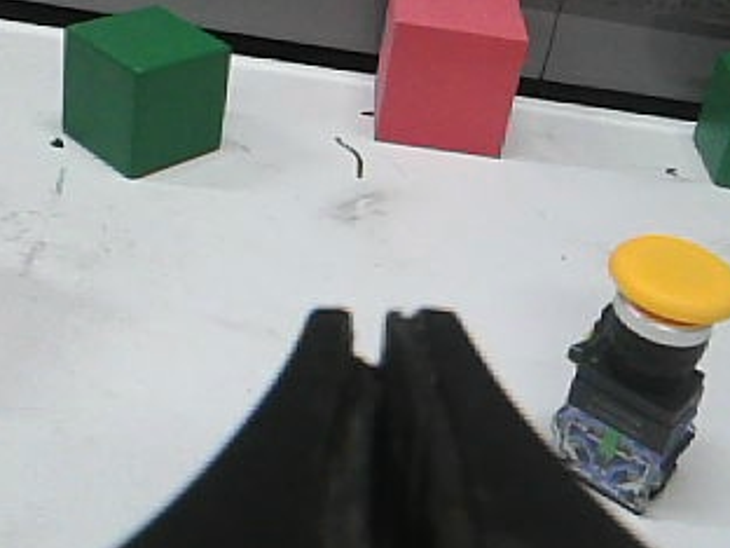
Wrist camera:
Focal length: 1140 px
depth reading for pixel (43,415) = 348 mm.
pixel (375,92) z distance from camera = 547 mm.
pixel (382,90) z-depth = 503 mm.
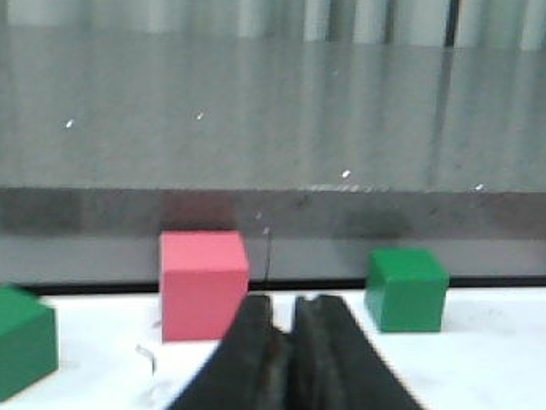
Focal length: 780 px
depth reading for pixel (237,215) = 599 mm.
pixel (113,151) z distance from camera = 643 mm.
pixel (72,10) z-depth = 1157 mm.
